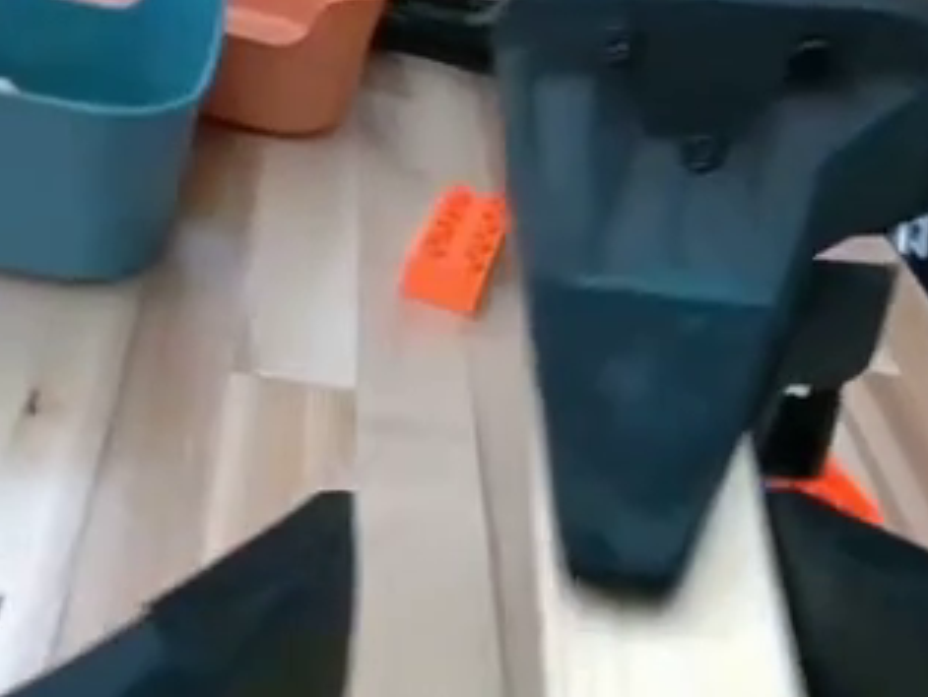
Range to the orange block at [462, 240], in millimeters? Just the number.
406
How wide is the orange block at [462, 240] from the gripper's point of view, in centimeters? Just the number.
3.2
